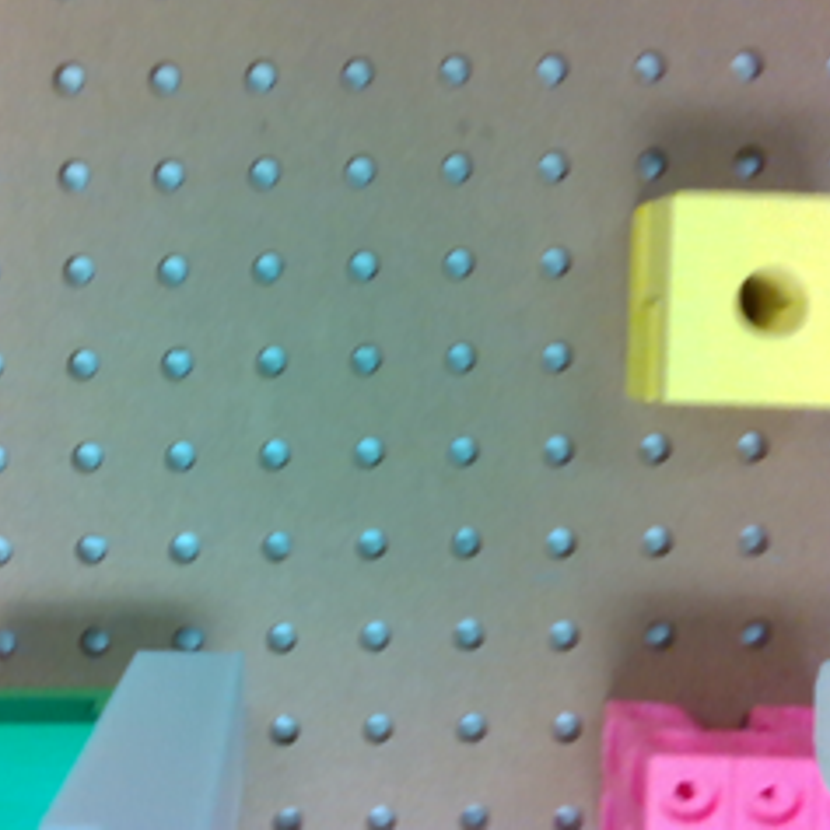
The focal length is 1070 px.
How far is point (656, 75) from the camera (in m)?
0.281
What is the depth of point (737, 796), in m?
0.251
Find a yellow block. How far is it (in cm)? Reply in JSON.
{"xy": [740, 278], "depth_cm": 25.3}
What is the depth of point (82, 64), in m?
0.282
